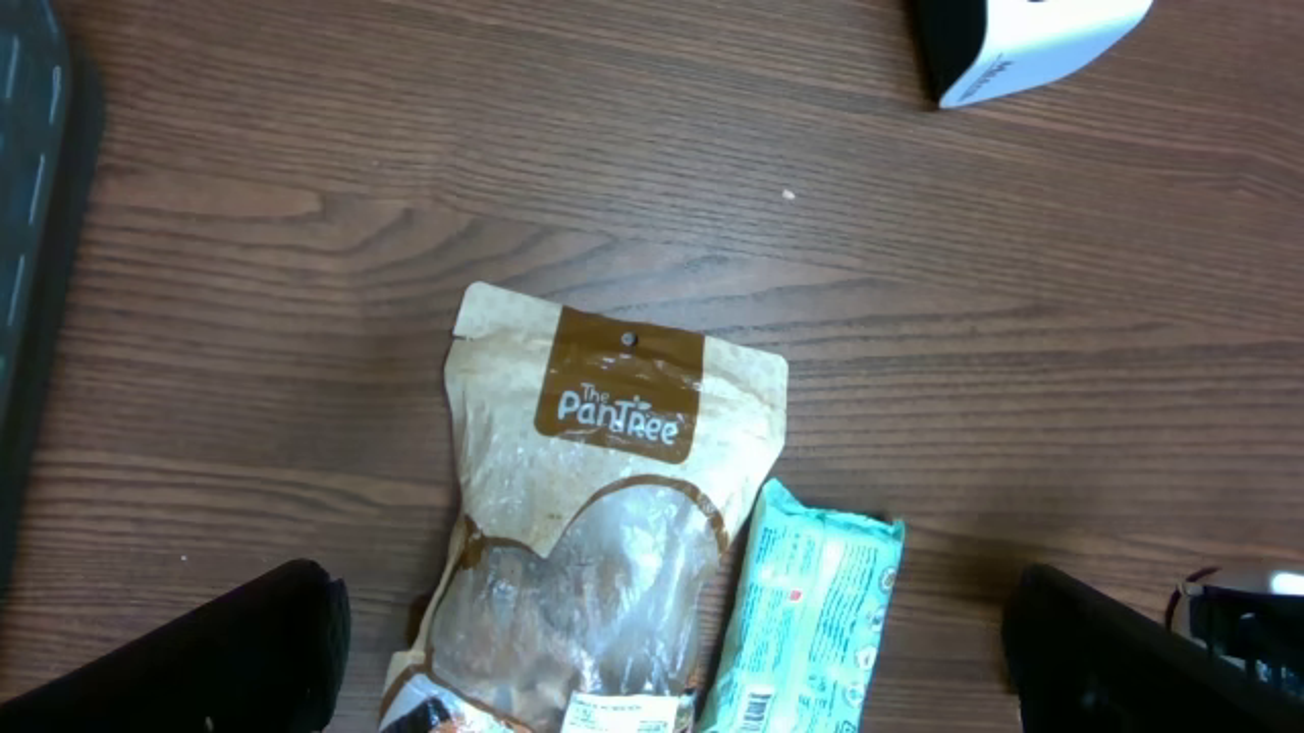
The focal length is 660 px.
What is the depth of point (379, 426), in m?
0.296
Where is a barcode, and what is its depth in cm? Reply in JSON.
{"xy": [758, 699], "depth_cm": 30.4}
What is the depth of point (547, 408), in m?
0.281
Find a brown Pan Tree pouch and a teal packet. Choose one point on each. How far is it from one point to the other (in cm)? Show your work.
Brown Pan Tree pouch: at (622, 416), depth ≈ 28.8 cm
Teal packet: at (803, 638), depth ≈ 30.8 cm
Gap in the image plane ≈ 13.5 cm
Depth gap = 30.8 - 28.8 = 2.0 cm
Distance = sqrt(gap in the image plane^2 + depth gap^2) = sqrt(13.5^2 + 2.0^2) = 13.6 cm
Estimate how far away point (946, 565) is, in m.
0.346
